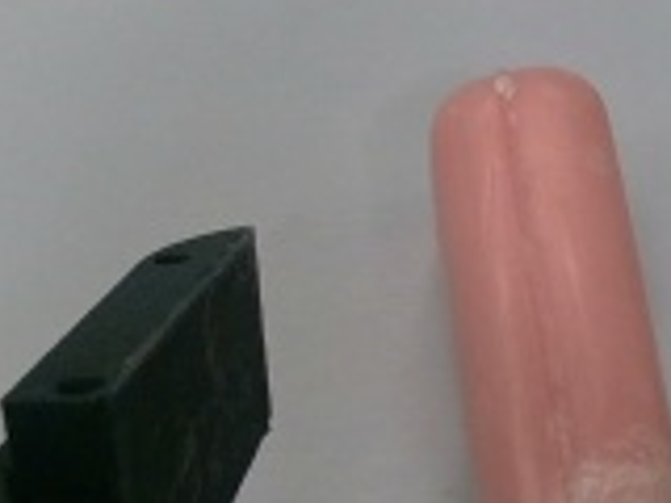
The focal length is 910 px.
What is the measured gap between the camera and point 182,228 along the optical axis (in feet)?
0.67

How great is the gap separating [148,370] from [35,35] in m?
0.16

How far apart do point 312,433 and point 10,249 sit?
77 mm

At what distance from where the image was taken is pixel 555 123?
13.9 cm

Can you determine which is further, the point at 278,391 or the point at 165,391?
the point at 278,391

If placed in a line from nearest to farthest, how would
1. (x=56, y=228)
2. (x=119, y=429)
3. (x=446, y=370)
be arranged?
(x=119, y=429) < (x=446, y=370) < (x=56, y=228)

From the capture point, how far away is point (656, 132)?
0.638ft

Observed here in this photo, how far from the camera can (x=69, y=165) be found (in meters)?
0.21

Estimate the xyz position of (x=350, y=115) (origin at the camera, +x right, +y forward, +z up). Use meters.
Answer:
(0.004, 0.207, 0.030)

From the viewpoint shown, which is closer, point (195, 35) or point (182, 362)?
point (182, 362)

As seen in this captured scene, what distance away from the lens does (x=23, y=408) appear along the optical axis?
78 mm

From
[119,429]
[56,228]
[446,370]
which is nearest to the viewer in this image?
[119,429]

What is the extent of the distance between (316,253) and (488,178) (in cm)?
6.4

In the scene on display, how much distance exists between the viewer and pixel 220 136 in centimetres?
21.0

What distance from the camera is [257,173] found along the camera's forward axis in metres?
0.20

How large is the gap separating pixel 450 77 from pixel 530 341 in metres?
0.10

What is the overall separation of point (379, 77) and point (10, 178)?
83 mm

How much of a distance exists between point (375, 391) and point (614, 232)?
0.07m

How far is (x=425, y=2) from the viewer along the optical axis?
21.5 centimetres

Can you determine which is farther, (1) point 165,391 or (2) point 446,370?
(2) point 446,370

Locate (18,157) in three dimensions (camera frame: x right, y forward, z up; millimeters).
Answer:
(-67, 215, 20)

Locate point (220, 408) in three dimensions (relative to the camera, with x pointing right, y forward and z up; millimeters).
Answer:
(-12, 99, -17)

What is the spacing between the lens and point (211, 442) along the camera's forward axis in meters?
0.10
